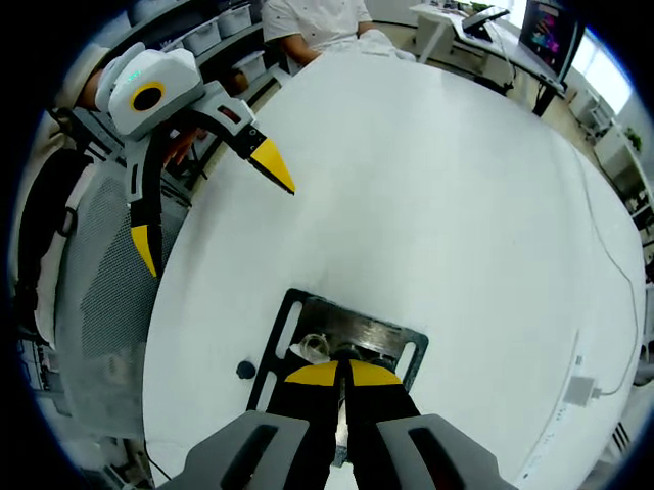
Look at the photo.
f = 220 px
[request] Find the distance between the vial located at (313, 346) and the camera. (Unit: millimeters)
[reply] 142 mm.
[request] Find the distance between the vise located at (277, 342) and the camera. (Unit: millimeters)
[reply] 185 mm.
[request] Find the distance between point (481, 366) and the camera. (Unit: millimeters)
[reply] 163 mm.
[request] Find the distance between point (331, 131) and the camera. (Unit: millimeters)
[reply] 249 mm.
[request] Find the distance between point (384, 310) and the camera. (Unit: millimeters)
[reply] 188 mm.
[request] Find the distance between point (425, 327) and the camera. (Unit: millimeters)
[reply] 180 mm.
